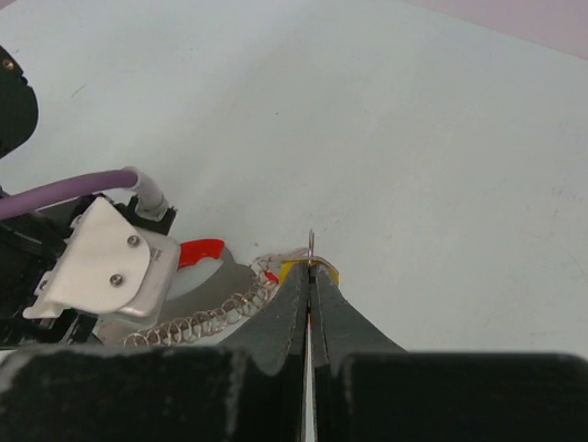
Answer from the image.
### Give me the range from the camera to the point at column 271, row 356. [centimeters] Answer in JSON.
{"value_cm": 7.3}

### Along the viewing direction, how far away is the point at column 399, row 38 (centimeters)? Answer in JSON.
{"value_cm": 58.7}

### depth check: the point at column 132, row 26 vs the point at column 318, row 142, which is farther
Answer in JSON.
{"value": "point at column 132, row 26"}

### Distance of the point at column 508, row 78 from the lens (centimeters)? Answer in JSON.
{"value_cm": 53.8}

### Guess how far the point at column 380, row 111 is from the lens. [centimeters] Answer in JSON.
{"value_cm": 52.1}

### How much distance separates the camera from the point at column 346, row 54 (centimeters)? Answer in JSON.
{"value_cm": 57.6}

### Measure the point at column 346, row 54 to the point at column 271, row 356, straight line. [centimeters] Answer in JSON.
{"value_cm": 56.4}

